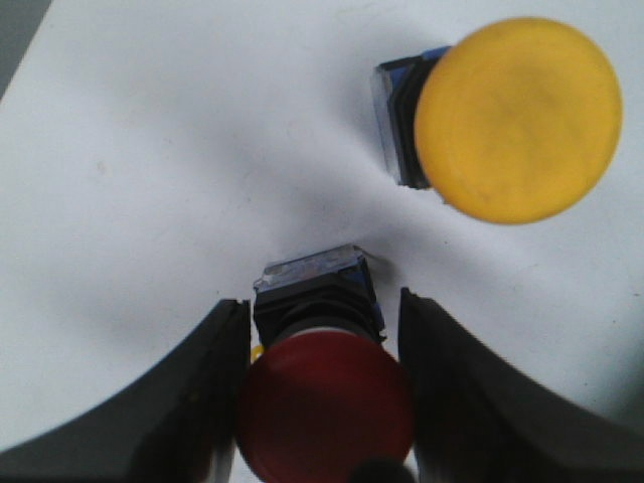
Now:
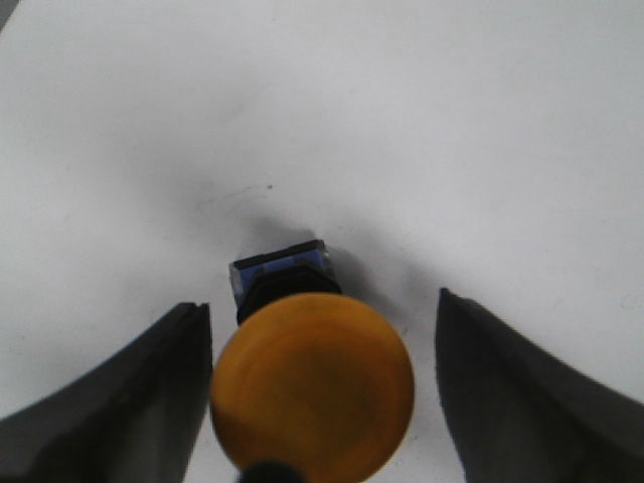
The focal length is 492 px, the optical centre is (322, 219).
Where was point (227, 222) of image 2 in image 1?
[364, 38]
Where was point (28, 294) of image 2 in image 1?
[174, 103]
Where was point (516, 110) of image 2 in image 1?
out of view
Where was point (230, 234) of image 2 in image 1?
[366, 51]
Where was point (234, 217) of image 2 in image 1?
[371, 33]
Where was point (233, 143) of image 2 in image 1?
out of view
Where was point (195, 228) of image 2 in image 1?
[332, 43]
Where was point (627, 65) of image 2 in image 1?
out of view
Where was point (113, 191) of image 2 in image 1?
[254, 0]
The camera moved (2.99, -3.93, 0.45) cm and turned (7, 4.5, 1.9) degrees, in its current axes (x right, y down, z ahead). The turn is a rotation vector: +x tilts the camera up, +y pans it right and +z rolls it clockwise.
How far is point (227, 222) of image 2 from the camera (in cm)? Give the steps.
Same point in image 1: (364, 38)
Lens distortion: small
Corrected for the turn = (364, 38) rotated by (-7, -4.5, -1.9) degrees = (320, 103)
Disparity in y = 103 − 222 = -119 px
Pixels from centre = 103 − 219 = -116 px
Depth = (focal length × move down − pixels from centre × move ahead) ÷ disparity = (492 × (-3.93) − (-116) × 0.45) ÷ (-119) = (-1933.56 − (-52.2)) ÷ (-119) = -1881.36 ÷ (-119) = 15.8 cm
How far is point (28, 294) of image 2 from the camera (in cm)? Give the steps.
Same point in image 1: (174, 103)
Lens distortion: small
Corrected for the turn = (174, 103) rotated by (-7, -4.5, -1.9) degrees = (131, 168)
Disparity in y = 168 − 294 = -126 px
Pixels from centre = 168 − 219 = -51 px
Depth = (focal length × move down − pixels from centre × move ahead) ÷ disparity = (492 × (-3.93) − (-51) × 0.45) ÷ (-126) = (-1933.56 − (-22.95)) ÷ (-126) = -1910.61 ÷ (-126) = 15.2 cm
